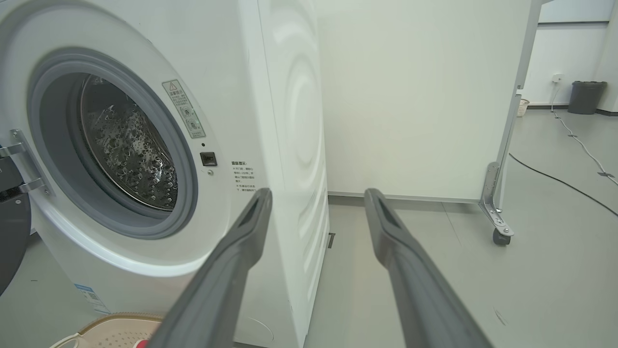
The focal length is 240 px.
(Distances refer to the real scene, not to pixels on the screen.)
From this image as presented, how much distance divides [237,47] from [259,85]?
0.045 meters

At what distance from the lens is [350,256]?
2.579 feet

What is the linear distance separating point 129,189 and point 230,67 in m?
0.453

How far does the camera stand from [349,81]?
79.0 centimetres

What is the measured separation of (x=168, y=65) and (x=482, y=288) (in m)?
0.850

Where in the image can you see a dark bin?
(586, 97)

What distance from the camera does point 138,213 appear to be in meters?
0.510

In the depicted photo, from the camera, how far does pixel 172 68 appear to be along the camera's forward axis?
0.941ft

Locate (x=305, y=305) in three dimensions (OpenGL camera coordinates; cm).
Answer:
(-0.3, -25.1, -52.1)

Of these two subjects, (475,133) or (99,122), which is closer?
(99,122)

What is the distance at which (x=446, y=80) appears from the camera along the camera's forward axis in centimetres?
72.2

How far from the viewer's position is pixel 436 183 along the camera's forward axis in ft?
2.897

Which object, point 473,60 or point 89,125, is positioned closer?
point 89,125

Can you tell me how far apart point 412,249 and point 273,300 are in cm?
41.0

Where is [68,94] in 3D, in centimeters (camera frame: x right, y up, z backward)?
(-42.1, 17.3, -40.0)

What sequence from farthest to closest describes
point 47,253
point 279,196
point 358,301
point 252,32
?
1. point 47,253
2. point 358,301
3. point 279,196
4. point 252,32

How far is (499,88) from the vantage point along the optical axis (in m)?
0.696

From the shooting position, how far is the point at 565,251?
70.8cm
